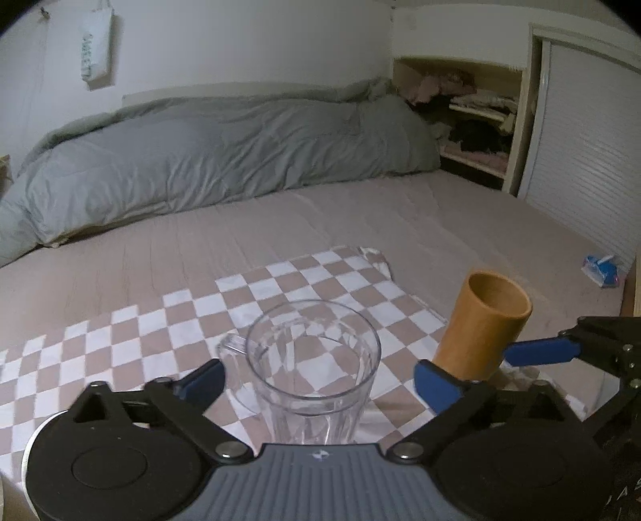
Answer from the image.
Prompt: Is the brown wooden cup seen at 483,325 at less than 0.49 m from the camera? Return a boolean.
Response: true

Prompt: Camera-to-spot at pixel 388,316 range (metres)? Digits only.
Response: 0.373

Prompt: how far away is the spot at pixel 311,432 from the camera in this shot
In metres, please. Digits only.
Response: 0.146

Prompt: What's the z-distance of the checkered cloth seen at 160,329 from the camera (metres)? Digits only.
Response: 0.327

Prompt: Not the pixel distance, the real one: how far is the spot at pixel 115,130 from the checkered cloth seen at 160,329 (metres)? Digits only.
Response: 0.893

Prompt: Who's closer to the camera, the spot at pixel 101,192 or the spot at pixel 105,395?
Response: spot at pixel 105,395

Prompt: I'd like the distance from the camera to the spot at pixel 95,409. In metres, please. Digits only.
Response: 0.075

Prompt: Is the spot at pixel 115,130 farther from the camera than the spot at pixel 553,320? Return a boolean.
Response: true

